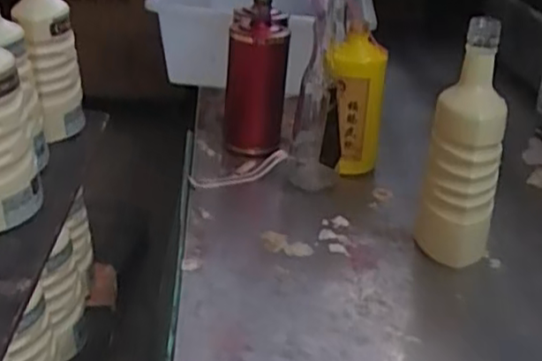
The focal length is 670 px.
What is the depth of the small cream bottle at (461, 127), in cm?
68.1
